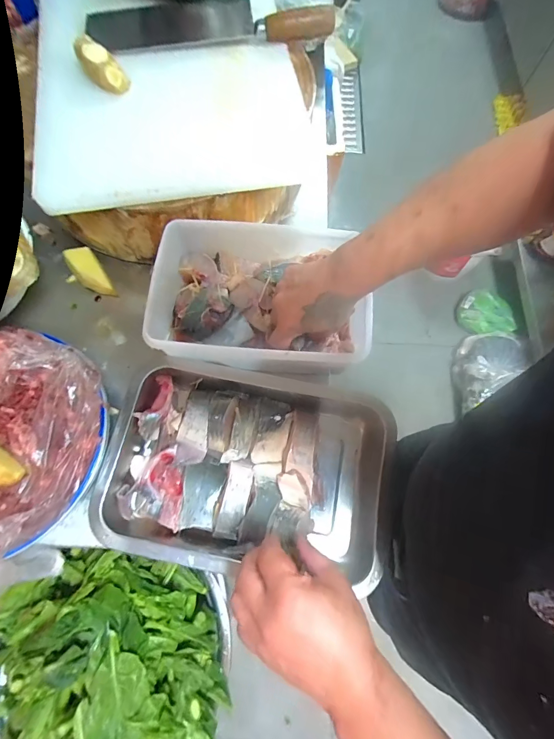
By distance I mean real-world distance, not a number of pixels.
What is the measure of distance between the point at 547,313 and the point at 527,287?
0.398 feet

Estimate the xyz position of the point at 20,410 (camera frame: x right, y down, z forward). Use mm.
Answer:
(-266, 43, 361)

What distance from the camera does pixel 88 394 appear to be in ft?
1.234

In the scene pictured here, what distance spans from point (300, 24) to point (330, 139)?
0.940 metres

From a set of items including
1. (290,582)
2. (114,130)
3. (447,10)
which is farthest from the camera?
(447,10)

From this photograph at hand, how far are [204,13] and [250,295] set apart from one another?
1.233 feet

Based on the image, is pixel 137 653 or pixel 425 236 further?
pixel 137 653

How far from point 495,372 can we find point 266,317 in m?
0.995

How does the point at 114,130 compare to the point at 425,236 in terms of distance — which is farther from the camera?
the point at 114,130

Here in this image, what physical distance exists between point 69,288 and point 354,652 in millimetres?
541

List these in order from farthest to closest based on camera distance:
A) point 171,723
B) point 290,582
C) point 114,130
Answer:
point 114,130 > point 171,723 > point 290,582

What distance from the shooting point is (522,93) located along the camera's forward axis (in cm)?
133.7

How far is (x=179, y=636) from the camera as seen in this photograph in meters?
0.525

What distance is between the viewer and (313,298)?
0.379 m

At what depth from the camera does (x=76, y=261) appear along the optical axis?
1.518ft

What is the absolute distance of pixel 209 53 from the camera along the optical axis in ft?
1.498

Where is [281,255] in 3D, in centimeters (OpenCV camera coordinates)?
(0.6, -15.5, 47.5)

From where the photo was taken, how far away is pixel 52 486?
346 mm

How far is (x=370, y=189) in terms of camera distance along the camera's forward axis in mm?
1620

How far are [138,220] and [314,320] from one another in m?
0.244

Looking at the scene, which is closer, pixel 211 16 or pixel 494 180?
pixel 494 180

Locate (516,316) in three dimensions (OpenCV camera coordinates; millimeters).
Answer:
(852, -189, 1236)

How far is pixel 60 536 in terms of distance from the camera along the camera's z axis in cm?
39.2
